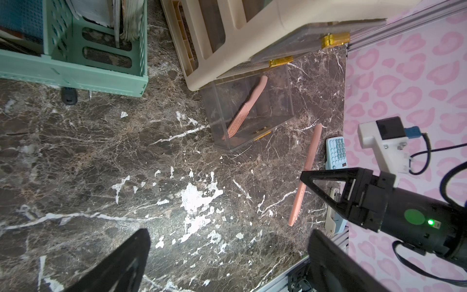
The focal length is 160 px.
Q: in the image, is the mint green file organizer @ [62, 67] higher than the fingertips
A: Yes.
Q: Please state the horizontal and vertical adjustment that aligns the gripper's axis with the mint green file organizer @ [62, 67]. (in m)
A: 0.156 meters to the left; 0.080 meters up.
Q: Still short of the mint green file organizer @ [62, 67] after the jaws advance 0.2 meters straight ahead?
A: No.
